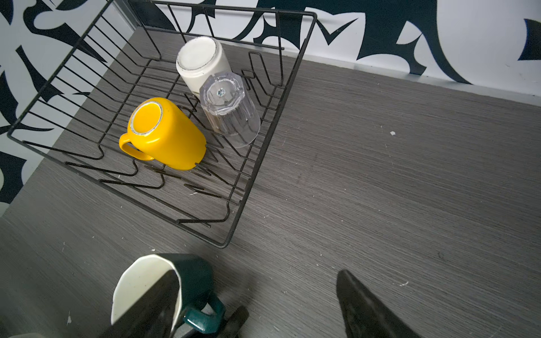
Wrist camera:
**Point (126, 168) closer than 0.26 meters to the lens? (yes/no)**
no

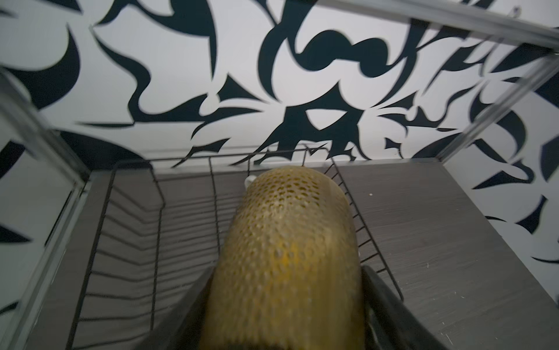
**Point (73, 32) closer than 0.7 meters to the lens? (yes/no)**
yes

